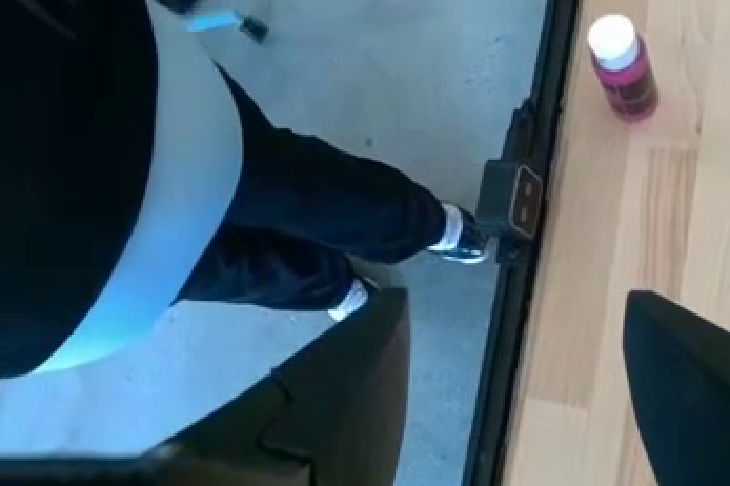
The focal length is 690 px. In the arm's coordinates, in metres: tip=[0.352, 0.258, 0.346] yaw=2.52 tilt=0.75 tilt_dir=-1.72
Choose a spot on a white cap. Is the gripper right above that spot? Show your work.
White cap: at (615, 43)
Spot straight below the gripper: (702, 384)
Gap right in the image ≈ -0.023 m
Gap up in the image ≈ 0.189 m
Image right, in the arm's axes = (cos(yaw), sin(yaw)) = (cos(2.52), sin(2.52)) = (-0.813, 0.582)
Image up, in the arm's axes = (-sin(yaw), cos(yaw)) = (-0.582, -0.813)
Move = gap right * image right + gap up * image up = -0.023 * (-0.813, 0.582) + 0.189 * (-0.582, -0.813) = (-0.091, -0.167) m
Target = tip + move = (0.352, 0.258) + (-0.091, -0.167) = (0.261, 0.091) m
Length of the move = sqrt((-0.091)^2 + (-0.167)^2) = 0.190 m
Lined up (within 0.02 m)? 0.190 >= 0.02, so no
